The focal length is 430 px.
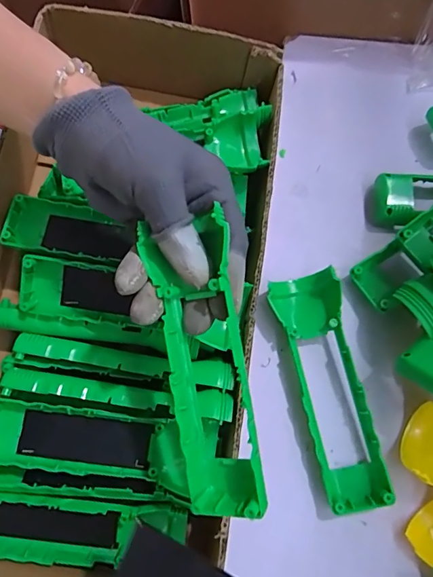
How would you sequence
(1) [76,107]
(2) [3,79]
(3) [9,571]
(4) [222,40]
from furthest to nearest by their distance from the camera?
1. (4) [222,40]
2. (3) [9,571]
3. (2) [3,79]
4. (1) [76,107]

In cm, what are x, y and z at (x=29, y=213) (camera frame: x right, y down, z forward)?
(-14.6, -5.9, 33.3)

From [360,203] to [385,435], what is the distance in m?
0.181

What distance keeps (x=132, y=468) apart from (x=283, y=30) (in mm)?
394

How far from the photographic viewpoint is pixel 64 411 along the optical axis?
0.297 metres

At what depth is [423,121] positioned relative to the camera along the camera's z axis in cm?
36.7

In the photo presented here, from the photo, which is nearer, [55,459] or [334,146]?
[55,459]

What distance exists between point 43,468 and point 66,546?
0.060 metres

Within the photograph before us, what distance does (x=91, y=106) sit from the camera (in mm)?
215

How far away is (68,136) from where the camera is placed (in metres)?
0.220

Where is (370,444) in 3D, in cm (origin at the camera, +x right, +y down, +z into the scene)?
(10.4, 10.5, 28.6)

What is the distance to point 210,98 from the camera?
38.7 centimetres

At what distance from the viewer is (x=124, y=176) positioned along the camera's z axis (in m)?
0.214

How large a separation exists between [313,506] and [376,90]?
13.60 inches

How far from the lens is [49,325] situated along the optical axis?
314 millimetres

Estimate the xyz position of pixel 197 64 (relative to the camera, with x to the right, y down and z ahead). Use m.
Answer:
(-0.017, -0.199, 0.379)

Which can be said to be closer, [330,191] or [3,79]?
[3,79]

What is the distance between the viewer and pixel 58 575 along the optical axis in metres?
0.283

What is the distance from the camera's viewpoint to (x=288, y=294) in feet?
1.076

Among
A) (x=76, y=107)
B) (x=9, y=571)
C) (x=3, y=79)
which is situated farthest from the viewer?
(x=9, y=571)

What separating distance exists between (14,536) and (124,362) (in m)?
0.142

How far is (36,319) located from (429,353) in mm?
269

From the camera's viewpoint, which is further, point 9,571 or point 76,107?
point 9,571
